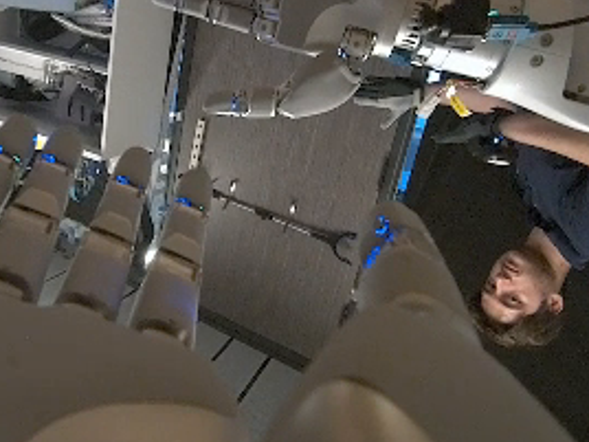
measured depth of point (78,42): 1.99 meters
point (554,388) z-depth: 2.00 meters
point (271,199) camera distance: 2.14 meters
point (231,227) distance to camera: 2.24 meters
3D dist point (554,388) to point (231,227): 1.28 meters
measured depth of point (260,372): 2.24 meters
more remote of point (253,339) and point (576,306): point (253,339)
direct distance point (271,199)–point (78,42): 1.08 meters
